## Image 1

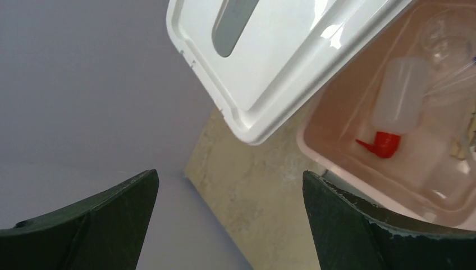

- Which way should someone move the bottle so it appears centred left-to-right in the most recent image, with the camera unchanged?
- left
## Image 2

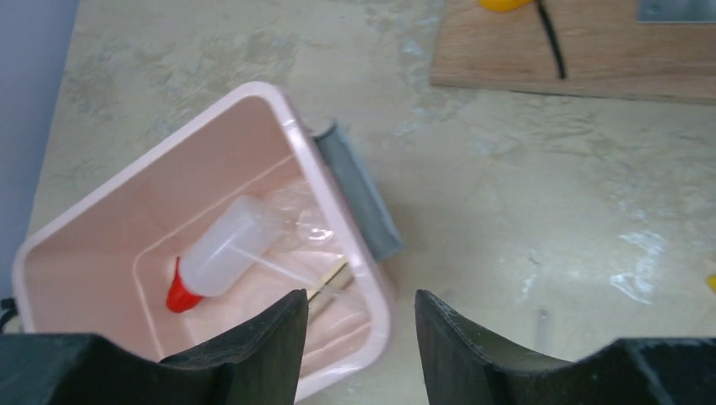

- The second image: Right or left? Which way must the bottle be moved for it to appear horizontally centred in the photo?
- right
